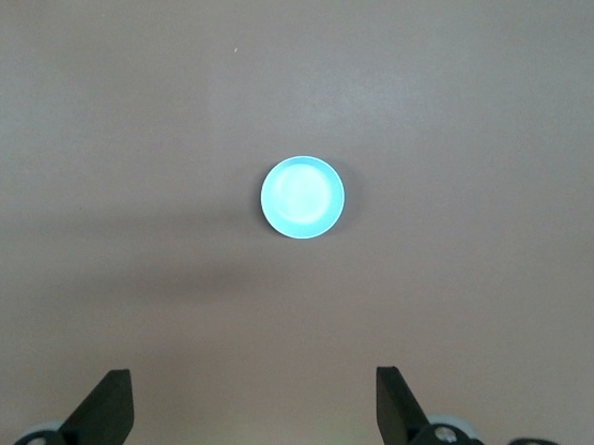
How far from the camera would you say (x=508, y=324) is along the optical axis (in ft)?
2.256

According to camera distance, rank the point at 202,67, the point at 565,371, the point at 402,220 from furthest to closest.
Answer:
the point at 565,371 > the point at 402,220 > the point at 202,67

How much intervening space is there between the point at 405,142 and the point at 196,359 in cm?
48.0

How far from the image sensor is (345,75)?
23.69 inches

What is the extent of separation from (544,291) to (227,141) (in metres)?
0.558

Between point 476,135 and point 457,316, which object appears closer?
point 476,135

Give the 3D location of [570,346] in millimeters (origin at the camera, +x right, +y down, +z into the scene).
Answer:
(456, 206, 699)

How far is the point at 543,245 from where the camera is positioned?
0.664 m

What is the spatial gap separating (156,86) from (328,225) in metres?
0.322

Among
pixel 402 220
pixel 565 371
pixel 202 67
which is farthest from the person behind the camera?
pixel 565 371

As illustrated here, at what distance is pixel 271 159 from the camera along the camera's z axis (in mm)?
621

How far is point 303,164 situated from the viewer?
2.006ft

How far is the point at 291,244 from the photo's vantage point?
0.648 m

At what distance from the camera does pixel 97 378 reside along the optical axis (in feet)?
2.207

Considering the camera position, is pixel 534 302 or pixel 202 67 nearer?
pixel 202 67

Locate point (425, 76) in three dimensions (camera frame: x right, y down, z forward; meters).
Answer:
(0.186, -0.212, 0.607)

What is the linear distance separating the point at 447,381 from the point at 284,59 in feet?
1.911

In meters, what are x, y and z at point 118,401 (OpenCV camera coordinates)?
(-0.060, 0.060, 0.136)

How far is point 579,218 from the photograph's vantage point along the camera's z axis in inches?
25.86

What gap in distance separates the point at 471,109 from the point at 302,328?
426mm

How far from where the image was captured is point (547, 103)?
2.036ft

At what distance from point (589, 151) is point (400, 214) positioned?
29.7 centimetres

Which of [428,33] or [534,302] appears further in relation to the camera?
[534,302]
